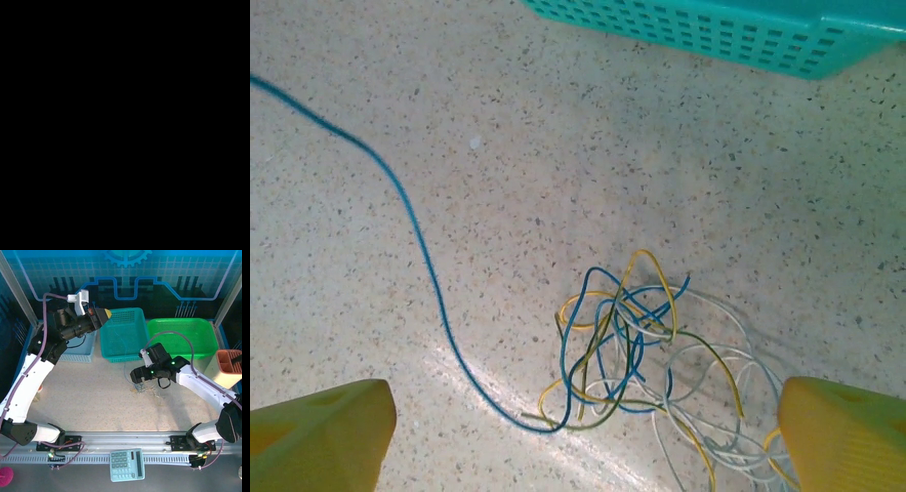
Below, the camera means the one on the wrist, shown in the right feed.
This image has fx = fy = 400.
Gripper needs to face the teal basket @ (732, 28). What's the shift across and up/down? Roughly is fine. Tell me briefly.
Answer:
It needs 7 cm to the right and 8 cm up.
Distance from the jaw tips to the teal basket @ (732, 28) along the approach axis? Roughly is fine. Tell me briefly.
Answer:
About 14 cm.
